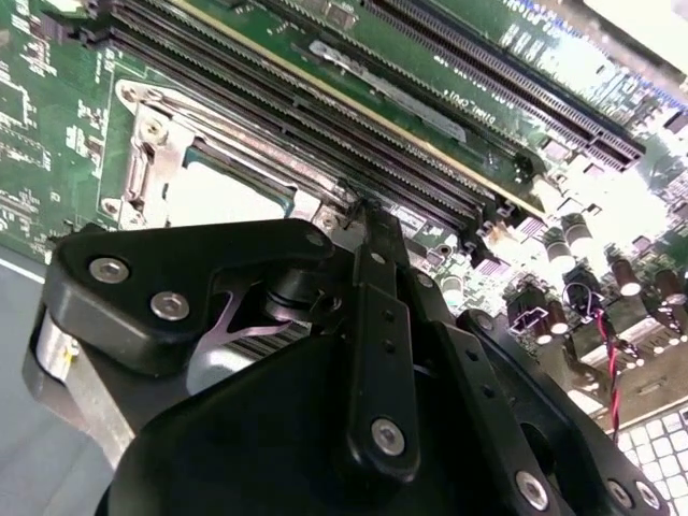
nearest to cam (point (x=385, y=200)|point (x=120, y=467)) = point (x=120, y=467)
measured depth of point (x=561, y=347) (mm) = 177
point (x=92, y=472) depth (from camera) (mm) = 175
